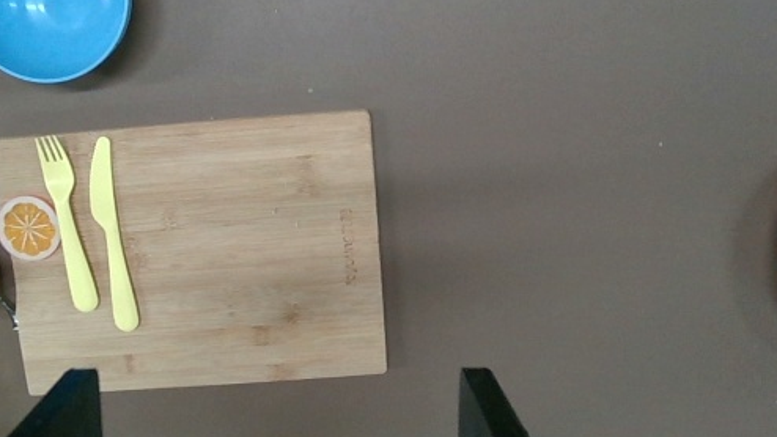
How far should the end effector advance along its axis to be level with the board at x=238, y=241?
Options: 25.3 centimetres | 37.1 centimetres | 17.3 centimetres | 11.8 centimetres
37.1 centimetres
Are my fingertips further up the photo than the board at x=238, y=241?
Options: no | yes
no
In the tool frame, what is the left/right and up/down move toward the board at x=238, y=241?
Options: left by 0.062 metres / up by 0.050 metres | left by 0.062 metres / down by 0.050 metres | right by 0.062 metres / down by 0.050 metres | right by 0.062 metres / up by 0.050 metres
left by 0.062 metres / down by 0.050 metres
